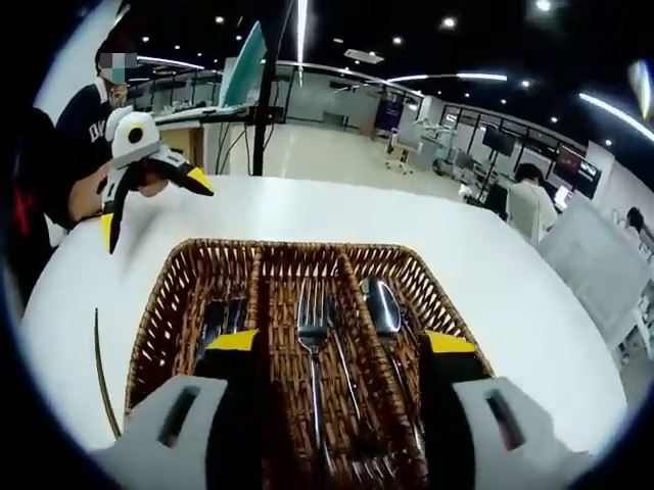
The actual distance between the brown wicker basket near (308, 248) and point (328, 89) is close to 19.3ft.
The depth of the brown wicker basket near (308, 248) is 0.7ft.
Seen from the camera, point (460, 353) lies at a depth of 0.3ft.
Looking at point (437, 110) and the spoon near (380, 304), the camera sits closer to the spoon near (380, 304).
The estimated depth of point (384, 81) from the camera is 15.0ft.
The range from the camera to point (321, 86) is 15.1ft.
